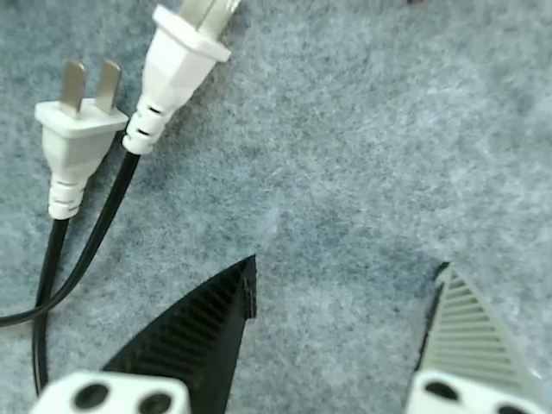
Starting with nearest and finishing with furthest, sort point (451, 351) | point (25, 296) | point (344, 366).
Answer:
point (451, 351) → point (344, 366) → point (25, 296)

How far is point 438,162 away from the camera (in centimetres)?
10.5

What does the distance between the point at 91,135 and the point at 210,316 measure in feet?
0.20

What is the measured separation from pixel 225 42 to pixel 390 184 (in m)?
0.06

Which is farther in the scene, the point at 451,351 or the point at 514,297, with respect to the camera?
the point at 514,297

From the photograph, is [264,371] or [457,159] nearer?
[457,159]

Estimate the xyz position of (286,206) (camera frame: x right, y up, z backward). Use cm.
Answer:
(0.3, 0.0, -11.7)

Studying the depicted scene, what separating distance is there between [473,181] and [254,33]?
7.1 cm

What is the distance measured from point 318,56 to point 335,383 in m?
0.10

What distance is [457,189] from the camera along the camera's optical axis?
4.15 inches

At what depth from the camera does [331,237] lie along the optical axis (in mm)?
117

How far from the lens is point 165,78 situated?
96 mm

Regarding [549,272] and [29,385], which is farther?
[29,385]

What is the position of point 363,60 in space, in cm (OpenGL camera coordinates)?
(2.3, 3.8, -10.2)

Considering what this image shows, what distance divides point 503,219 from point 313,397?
0.08 meters

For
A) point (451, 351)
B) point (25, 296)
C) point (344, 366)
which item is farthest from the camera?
point (25, 296)

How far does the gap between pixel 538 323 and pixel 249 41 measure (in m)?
0.11

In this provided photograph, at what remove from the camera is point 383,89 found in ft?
0.34

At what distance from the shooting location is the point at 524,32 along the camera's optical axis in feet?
0.30

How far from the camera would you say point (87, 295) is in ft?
0.47

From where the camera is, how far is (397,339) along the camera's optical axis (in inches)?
4.75

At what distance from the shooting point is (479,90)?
98mm

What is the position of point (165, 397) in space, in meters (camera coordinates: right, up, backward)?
(-0.021, -0.036, -0.073)
